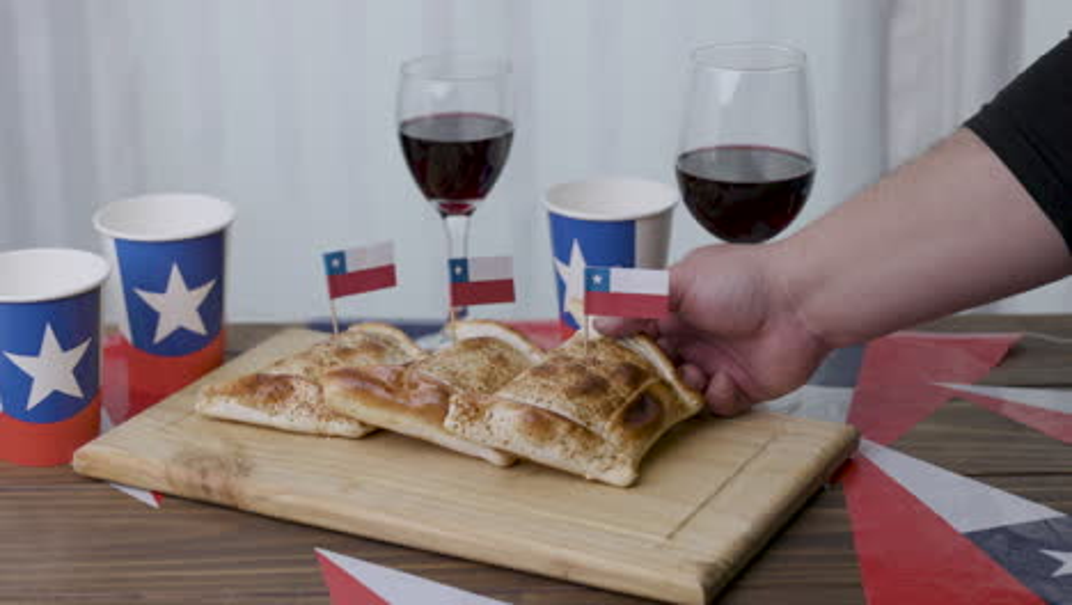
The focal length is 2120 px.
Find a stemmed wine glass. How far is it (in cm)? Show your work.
Position in the image: (456, 134)
Endpoints: (454, 56), (456, 315)
Size in pixels = sqrt((456 - 454)**2 + (315 - 56)**2) = 259 px
Actual size ~ 14.9 cm
Depth = focal length * actual size / size in pixels = 2120 * 14.9 / 259 = 122.0 cm
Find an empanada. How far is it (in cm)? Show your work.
Position in the image: (582, 409)
Endpoints: (447, 427), (697, 393)
Size in pixels = sqrt((697 - 447)**2 + (427 - 393)**2) = 252 px
Actual size ~ 12.8 cm
Depth = focal length * actual size / size in pixels = 2120 * 12.8 / 252 = 107.7 cm
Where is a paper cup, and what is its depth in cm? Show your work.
Position in the image: (163, 294)
Endpoints: (147, 406), (175, 193)
Size in pixels = sqrt((175 - 147)**2 + (406 - 193)**2) = 215 px
Actual size ~ 12.2 cm
Depth = focal length * actual size / size in pixels = 2120 * 12.2 / 215 = 120.3 cm
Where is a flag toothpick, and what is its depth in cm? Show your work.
Position in the image: (358, 273)
Endpoints: (328, 294), (392, 248)
Size in pixels = sqrt((392 - 328)**2 + (294 - 248)**2) = 79 px
Actual size ~ 4.5 cm
Depth = focal length * actual size / size in pixels = 2120 * 4.5 / 79 = 120.8 cm
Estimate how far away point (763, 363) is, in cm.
117.4
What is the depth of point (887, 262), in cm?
112.7
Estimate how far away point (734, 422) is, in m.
1.14
